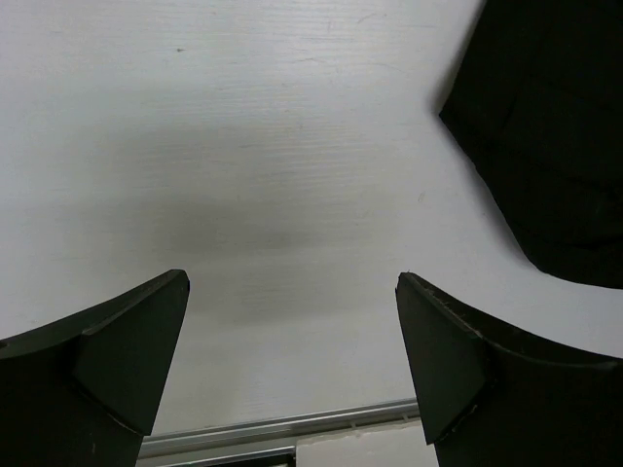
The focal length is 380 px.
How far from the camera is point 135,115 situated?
0.681 feet

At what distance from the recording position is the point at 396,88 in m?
0.224

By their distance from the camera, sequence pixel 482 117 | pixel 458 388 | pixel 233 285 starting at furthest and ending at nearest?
pixel 233 285
pixel 482 117
pixel 458 388

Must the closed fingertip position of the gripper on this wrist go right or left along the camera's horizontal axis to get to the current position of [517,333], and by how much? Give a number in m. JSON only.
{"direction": "right", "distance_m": 0.054}

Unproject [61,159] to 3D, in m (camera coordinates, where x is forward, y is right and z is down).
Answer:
(0.212, -0.136, -0.044)

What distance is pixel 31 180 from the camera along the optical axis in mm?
214

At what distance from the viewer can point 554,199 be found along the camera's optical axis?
23.8cm

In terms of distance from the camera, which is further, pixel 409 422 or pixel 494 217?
pixel 409 422

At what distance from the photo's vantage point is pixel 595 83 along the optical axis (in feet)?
0.680

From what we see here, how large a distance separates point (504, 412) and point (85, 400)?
8.5 centimetres

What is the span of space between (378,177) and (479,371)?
0.598 feet

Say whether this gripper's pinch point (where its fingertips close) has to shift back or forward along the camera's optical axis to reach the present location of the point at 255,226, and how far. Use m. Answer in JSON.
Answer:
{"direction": "forward", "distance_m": 0.100}

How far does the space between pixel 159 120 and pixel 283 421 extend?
0.893 feet

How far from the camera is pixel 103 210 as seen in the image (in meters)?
0.228

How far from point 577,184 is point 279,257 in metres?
0.192

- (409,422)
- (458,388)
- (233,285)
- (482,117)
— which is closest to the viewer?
(458,388)

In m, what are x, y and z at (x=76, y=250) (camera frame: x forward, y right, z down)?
(0.237, -0.142, 0.008)

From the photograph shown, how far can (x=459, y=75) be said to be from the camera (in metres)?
0.214

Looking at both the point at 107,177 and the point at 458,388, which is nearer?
the point at 458,388

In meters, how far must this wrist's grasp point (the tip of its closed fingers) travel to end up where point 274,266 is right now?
0.117

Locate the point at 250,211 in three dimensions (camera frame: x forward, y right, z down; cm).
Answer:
(24.4, -3.4, -1.6)

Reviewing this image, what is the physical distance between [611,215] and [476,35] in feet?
0.477

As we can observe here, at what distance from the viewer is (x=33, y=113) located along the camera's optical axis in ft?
0.653

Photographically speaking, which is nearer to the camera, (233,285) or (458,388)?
(458,388)

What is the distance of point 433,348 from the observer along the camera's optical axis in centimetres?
10.7

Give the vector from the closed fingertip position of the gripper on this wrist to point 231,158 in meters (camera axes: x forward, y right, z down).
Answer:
(0.077, -0.038, -0.064)

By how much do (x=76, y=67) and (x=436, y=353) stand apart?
212mm
